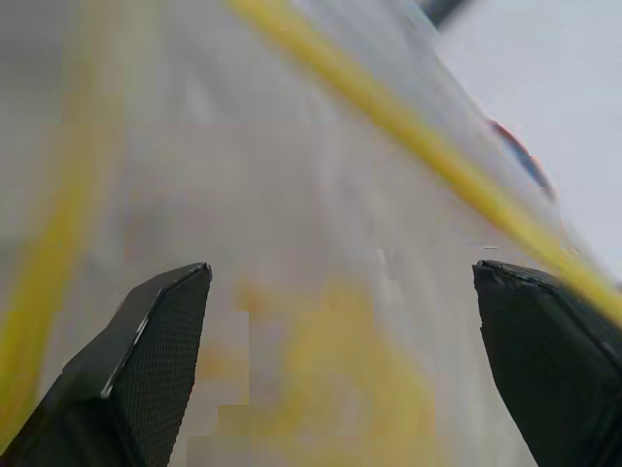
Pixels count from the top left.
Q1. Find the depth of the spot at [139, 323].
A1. Roughly 6.7 centimeters from the viewpoint.

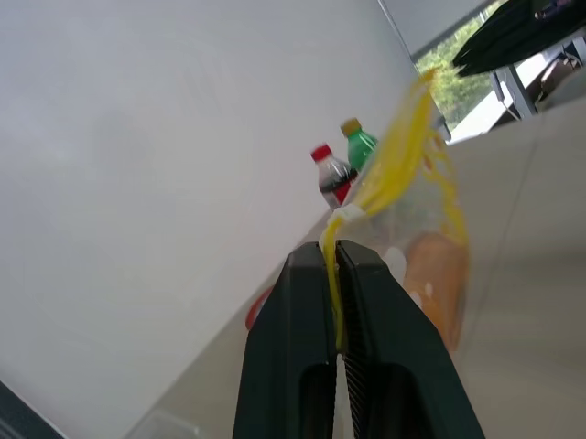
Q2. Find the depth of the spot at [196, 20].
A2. Roughly 83.5 centimeters from the viewpoint.

